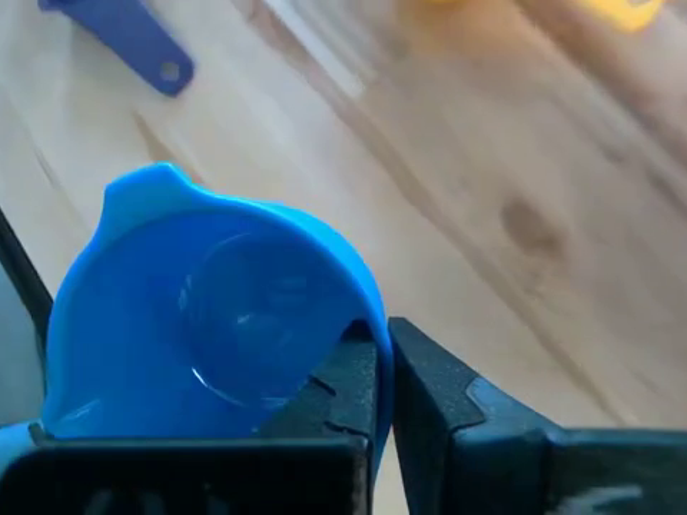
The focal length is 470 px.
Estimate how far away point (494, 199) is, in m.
0.22
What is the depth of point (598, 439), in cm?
3.6
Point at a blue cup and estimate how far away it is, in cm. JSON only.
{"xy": [216, 291], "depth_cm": 13.0}
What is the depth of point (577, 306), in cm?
21.1
